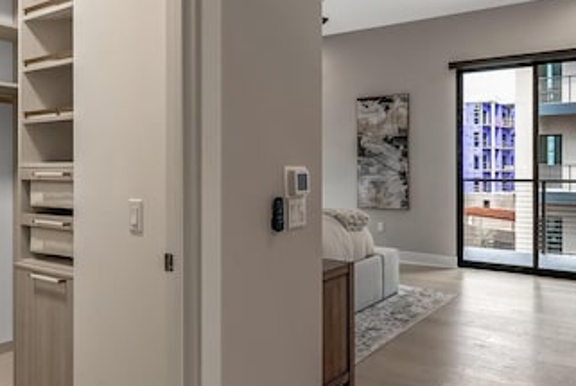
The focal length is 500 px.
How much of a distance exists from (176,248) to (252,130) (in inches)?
18.3

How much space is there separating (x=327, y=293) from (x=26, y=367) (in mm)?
1488

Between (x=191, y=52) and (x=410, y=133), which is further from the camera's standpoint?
(x=410, y=133)

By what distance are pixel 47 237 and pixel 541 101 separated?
16.4ft

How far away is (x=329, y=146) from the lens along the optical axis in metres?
6.78

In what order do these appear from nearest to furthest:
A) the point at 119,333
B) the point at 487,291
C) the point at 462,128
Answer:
the point at 119,333 → the point at 487,291 → the point at 462,128

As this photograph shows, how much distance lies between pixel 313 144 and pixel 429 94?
432 cm

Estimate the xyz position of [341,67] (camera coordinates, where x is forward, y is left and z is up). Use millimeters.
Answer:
(6565, -744, 1712)

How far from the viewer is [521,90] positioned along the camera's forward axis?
546cm

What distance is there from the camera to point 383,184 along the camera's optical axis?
20.6ft

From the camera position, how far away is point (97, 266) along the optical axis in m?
2.01

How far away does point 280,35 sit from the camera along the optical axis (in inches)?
69.5

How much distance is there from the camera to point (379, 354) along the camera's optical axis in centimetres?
328

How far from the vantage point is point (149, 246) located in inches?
71.8

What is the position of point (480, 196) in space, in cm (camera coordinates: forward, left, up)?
(575, -228, -3)

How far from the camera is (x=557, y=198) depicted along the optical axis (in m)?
5.31

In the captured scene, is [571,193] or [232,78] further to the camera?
[571,193]

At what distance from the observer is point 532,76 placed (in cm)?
529

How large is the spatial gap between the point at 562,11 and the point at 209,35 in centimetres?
486

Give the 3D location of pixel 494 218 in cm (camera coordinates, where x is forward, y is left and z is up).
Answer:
(574, -244, -28)

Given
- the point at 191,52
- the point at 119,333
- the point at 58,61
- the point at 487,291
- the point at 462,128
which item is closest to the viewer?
the point at 191,52

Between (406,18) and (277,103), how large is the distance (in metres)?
4.72
